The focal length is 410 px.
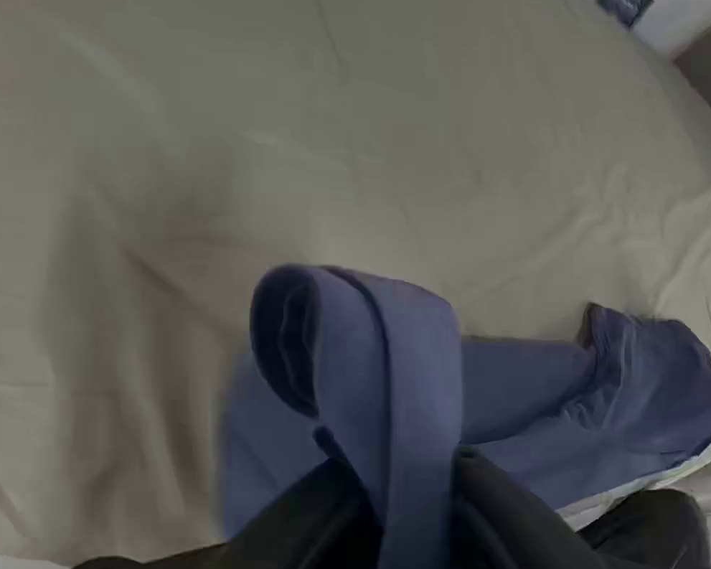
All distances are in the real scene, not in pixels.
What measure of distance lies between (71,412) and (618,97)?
0.83 meters

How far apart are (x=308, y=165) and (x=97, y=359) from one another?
194 mm

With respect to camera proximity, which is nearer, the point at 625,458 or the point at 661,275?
the point at 625,458

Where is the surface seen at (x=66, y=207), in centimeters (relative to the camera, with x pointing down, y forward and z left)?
(-4.6, 21.9, 18.8)

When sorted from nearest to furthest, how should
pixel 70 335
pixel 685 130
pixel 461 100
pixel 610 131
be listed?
pixel 70 335
pixel 461 100
pixel 610 131
pixel 685 130

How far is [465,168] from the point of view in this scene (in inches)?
13.67

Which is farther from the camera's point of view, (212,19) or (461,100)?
(461,100)

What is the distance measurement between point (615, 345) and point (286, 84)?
0.36 metres

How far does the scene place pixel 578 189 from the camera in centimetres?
40.5

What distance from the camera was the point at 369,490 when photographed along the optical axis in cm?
8.3

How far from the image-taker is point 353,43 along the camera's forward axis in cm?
35.4

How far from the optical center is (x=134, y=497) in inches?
7.33

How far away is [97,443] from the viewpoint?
189mm

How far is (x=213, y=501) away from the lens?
0.20 metres

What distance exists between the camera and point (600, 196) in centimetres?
42.0

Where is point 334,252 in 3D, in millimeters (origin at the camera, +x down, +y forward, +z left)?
(-21, 276, 14)

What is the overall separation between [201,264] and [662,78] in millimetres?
1153

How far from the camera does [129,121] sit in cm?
25.1

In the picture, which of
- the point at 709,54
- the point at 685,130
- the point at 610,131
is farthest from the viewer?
the point at 709,54

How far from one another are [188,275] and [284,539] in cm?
20.0

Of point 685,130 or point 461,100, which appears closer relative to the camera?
point 461,100

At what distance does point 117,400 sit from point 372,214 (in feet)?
0.69

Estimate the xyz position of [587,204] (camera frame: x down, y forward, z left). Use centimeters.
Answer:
(-9.0, 40.3, -26.1)
